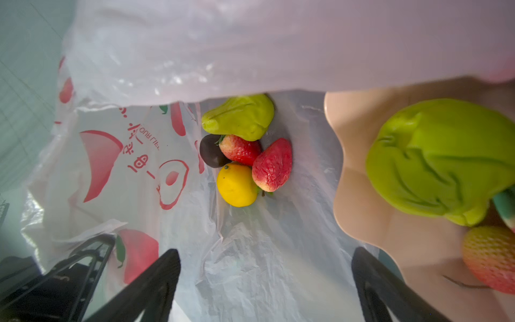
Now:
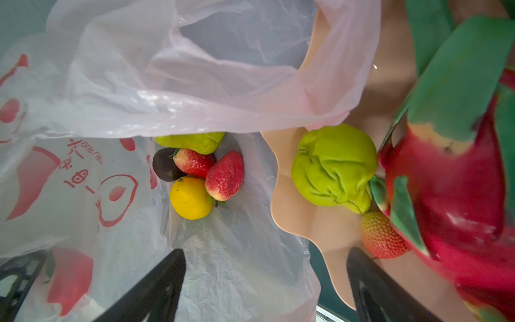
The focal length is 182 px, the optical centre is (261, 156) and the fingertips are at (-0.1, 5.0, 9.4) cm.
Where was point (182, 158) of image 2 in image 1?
[228, 145]
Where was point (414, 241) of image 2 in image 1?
out of view
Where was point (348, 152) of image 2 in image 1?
[481, 146]
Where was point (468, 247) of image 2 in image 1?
out of view
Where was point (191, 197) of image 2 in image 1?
[237, 185]
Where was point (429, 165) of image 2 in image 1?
out of view
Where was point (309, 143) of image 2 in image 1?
[399, 130]
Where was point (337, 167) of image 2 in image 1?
[456, 166]
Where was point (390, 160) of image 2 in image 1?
out of view
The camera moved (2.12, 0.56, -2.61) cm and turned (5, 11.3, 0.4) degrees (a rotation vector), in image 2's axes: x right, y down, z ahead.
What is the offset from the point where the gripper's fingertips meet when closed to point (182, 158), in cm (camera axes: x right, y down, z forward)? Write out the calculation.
Match in image 1: (228, 145)
Lens distortion: small
Without the rotation = (228, 145) rotated by (-5, -11.3, -0.4) degrees = (189, 161)
Parallax in x = 189 - 182 = 7 px, too small to triangulate
Depth ≈ 28.6 cm
Right of the camera = (x - centre x) · depth / focal length = (182 - 261) · 28.6 / 182 = -12.4 cm
Down from the camera = (y - centre y) · depth / focal length = (158 - 156) · 28.6 / 182 = 0.3 cm
Offset = (right, down, depth) - fingertips = (-12.4, 0.3, 28.6) - (-0.1, 5.0, 9.4) = (-12.3, -4.7, 19.2) cm
Would the fingertips close on that exact spot? no
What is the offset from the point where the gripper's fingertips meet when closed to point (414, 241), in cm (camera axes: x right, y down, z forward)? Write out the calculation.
Match in image 1: out of view, so can't triangulate
Depth ≈ 10.7 cm
Right of the camera ≈ 9.0 cm
Down from the camera ≈ 4.7 cm
Offset = (right, down, depth) - fingertips = (9.0, 4.7, 10.7) - (-0.1, 5.0, 9.4) = (9.1, -0.3, 1.3) cm
Would the fingertips close on that exact spot? no
